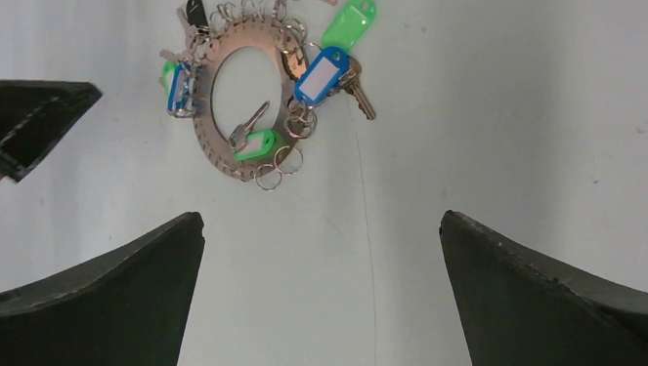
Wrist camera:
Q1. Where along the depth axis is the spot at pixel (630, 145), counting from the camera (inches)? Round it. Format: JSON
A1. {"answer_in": 9}

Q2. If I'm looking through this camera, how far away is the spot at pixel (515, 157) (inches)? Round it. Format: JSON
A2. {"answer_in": 10}

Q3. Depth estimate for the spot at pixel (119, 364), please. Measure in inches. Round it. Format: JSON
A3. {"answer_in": 4}

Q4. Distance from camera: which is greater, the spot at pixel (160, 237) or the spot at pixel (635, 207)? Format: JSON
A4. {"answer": "spot at pixel (635, 207)"}

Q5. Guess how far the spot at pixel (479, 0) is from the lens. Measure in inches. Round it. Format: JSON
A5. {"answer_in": 10}

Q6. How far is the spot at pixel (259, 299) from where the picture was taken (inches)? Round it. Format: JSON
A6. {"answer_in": 14}

